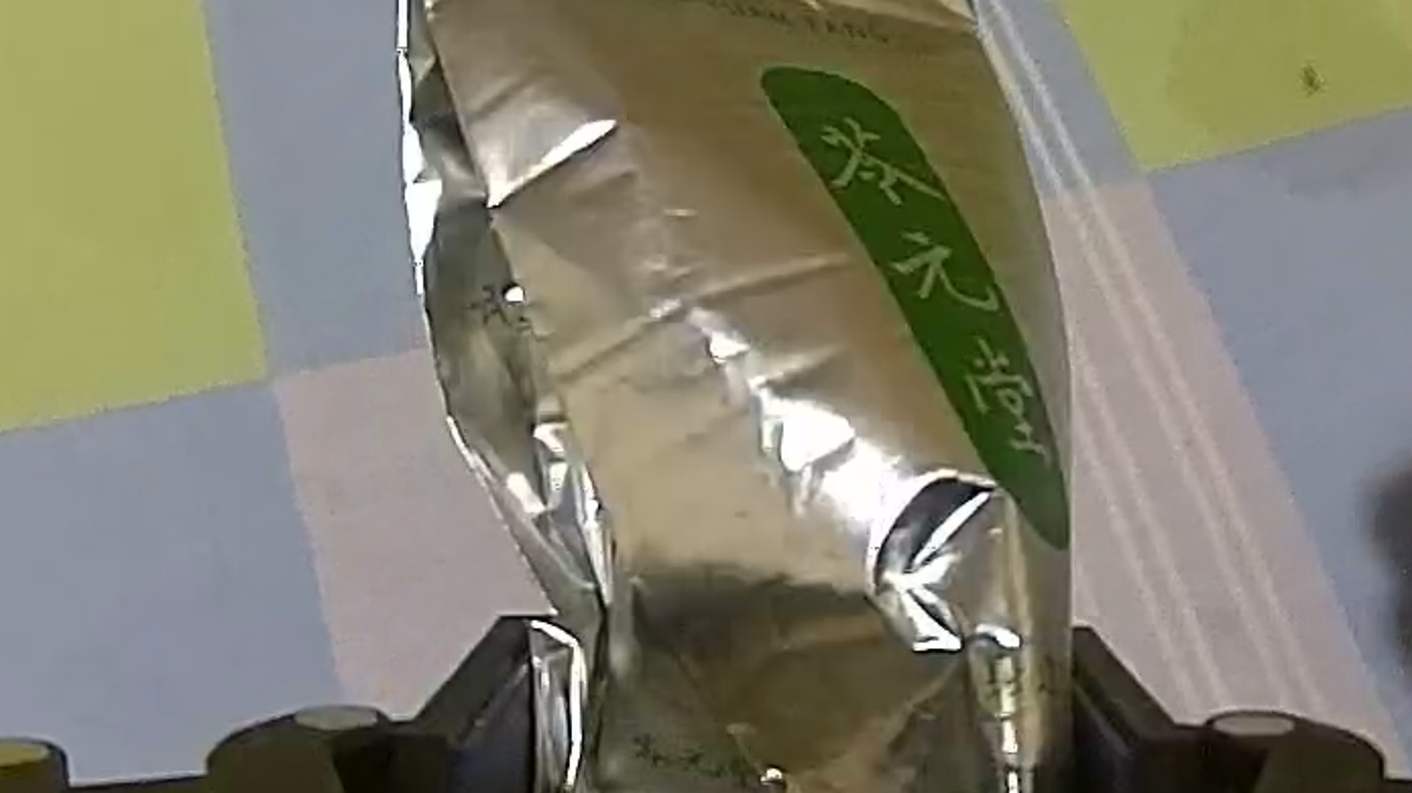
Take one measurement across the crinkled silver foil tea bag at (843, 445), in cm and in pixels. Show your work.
Actual size ≈ 5.5 cm
Edges: (475, 469), (1063, 432)
Size in the image = sqrt((1063 - 475)^2 + (469 - 432)^2) = 589 px
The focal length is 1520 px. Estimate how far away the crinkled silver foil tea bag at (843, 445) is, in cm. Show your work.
Distance from the camera = focal length * actual size / size in the image = 1520 * 5.5 / 589 = 14.2 cm
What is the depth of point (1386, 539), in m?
0.232
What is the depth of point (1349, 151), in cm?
26.7
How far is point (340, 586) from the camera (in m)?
0.203
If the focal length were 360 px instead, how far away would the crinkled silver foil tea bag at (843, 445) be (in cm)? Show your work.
Distance from the camera = focal length * actual size / size in the image = 360 * 5.5 / 589 = 3.4 cm
